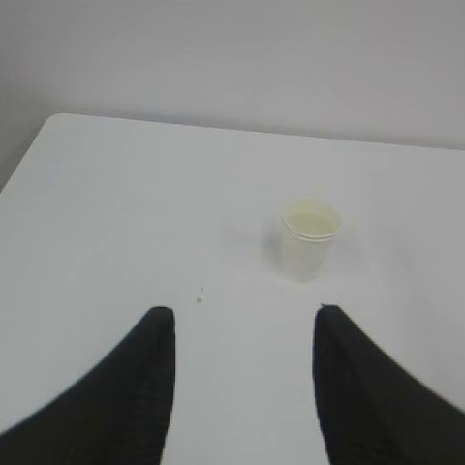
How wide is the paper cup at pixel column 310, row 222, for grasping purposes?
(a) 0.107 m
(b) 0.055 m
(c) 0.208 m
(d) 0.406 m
b
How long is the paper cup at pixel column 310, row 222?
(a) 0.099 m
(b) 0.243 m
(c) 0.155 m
a
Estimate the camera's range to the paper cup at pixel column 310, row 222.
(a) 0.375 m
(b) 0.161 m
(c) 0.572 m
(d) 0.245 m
c
